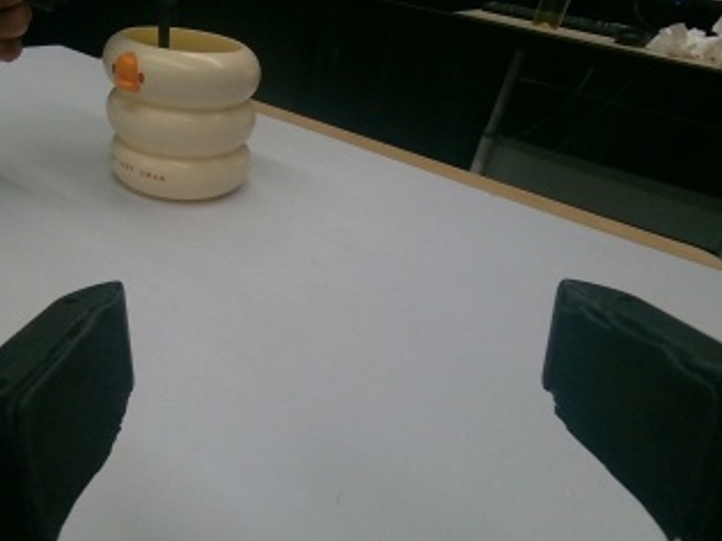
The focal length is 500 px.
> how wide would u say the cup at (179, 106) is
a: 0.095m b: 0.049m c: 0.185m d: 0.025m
a
